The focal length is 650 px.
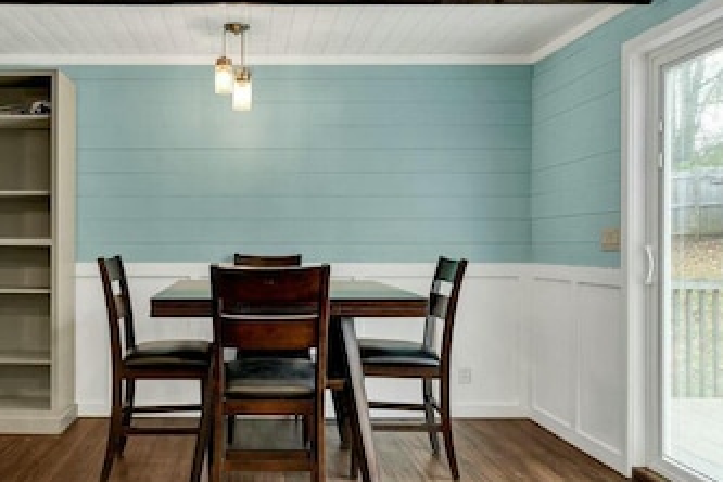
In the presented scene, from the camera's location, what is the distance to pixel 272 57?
425 centimetres

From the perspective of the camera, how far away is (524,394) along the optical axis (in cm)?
452

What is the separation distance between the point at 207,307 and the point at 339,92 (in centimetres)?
217

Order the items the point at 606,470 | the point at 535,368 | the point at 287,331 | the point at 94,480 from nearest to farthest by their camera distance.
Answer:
the point at 287,331 < the point at 94,480 < the point at 606,470 < the point at 535,368

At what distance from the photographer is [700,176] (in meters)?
3.16

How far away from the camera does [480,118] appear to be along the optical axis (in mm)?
4523

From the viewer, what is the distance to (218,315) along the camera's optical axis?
2.33 meters

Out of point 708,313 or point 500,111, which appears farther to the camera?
point 500,111

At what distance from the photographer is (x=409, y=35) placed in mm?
4006

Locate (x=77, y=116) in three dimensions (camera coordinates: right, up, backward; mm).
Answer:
(-1863, 819, -4004)

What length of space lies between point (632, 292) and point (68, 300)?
3.15 meters

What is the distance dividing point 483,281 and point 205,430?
2.31m

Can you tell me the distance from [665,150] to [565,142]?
0.82 metres

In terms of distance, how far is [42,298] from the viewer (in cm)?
388

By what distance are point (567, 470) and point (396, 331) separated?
135 cm

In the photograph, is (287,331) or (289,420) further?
(289,420)

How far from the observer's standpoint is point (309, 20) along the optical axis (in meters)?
3.62

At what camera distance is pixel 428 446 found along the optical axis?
3.77 m

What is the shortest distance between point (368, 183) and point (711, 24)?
2008 millimetres

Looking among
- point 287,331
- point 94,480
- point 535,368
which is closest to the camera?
point 287,331

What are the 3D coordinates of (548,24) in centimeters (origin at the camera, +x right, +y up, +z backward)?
(102, 123, -399)

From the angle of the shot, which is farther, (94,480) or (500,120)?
(500,120)

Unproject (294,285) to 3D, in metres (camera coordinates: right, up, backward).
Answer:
(-0.26, -0.16, -2.35)
